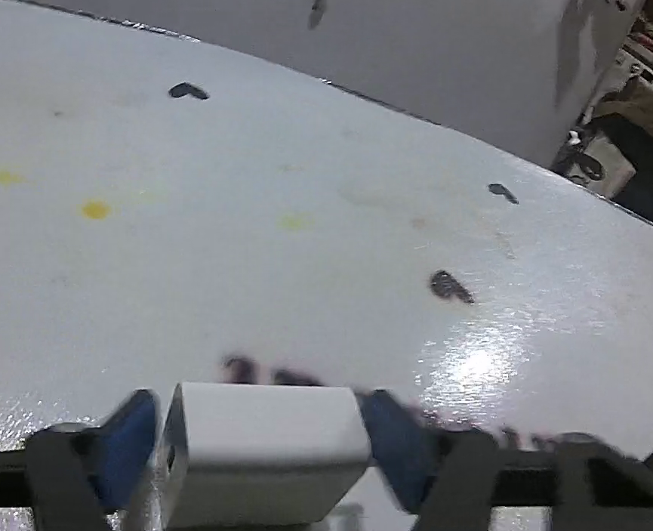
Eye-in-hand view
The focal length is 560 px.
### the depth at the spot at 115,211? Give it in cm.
Depth: 25.0 cm.

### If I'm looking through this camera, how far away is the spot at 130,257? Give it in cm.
I'd say 23.1 cm.

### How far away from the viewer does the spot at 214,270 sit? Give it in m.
I'd say 0.245 m.

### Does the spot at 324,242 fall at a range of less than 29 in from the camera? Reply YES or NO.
YES

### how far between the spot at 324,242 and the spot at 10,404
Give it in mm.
About 177 mm.

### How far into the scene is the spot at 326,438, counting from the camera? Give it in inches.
Depth: 5.6 in.

